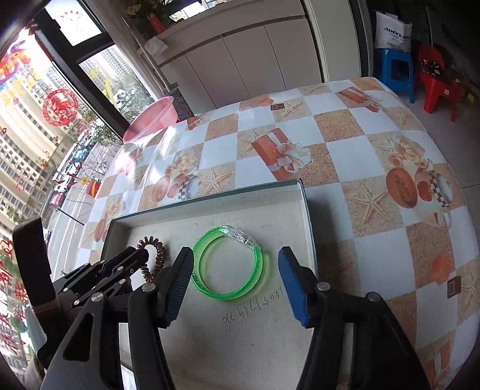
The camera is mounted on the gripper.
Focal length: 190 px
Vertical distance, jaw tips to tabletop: 2 inches.
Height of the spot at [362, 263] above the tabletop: 0 inches.
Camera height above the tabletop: 7 inches.
